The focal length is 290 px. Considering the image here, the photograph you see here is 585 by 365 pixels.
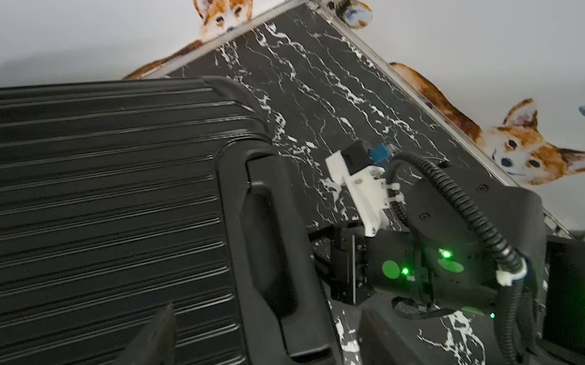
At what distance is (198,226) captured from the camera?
235 mm

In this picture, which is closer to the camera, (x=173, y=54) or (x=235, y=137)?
(x=235, y=137)

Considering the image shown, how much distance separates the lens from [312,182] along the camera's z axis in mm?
483

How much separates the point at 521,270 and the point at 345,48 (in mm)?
531

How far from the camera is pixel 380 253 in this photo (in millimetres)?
264

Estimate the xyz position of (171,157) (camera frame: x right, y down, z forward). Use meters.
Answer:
(-0.111, -0.021, 0.253)

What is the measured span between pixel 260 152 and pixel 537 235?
0.661 feet

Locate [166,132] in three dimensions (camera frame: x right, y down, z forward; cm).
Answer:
(-12.1, -4.5, 26.3)

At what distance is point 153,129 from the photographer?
0.857 feet

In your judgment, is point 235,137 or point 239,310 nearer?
point 239,310

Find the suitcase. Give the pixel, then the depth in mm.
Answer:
[45,222], 212 mm

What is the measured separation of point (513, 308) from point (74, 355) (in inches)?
10.78

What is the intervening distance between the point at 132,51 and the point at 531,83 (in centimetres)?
67.2

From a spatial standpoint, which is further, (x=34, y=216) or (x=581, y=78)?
(x=581, y=78)

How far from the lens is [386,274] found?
25.8 cm

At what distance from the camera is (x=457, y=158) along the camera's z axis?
0.545m

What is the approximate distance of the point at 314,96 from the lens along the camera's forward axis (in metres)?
0.543

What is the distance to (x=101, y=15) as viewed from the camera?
39.8 centimetres
